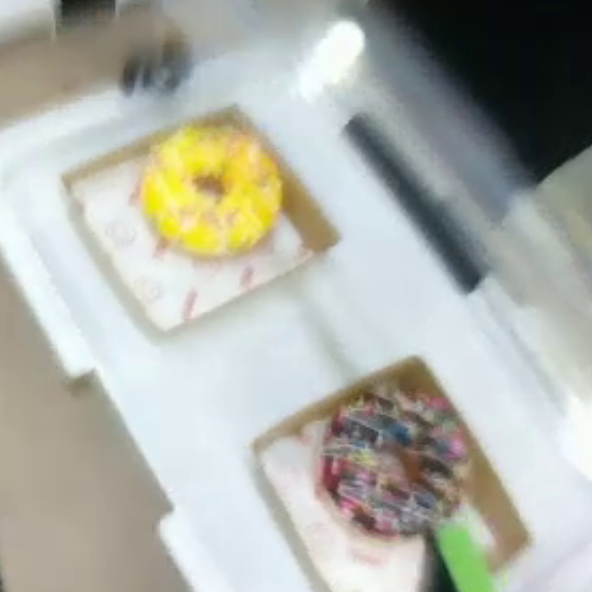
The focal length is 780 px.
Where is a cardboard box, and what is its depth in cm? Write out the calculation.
Position in the image: (167, 285)
Opposite edges: (157, 133), (242, 296)
Size in pixels = √((242 - 157)² + (296 - 133)²) = 184 px
Actual size ≈ 12.9 cm
Depth = focal length × actual size / size in pixels = 780 × 12.9 / 184 = 54.7 cm
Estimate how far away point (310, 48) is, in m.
0.379
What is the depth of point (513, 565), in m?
0.452
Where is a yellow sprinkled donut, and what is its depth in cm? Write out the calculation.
Position in the image: (210, 182)
Opposite edges: (142, 191), (281, 191)
Size in pixels = 281 - 142 = 139 px
Actual size ≈ 9.3 cm
Depth = focal length × actual size / size in pixels = 780 × 9.3 / 139 = 52.2 cm
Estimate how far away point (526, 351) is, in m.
0.317
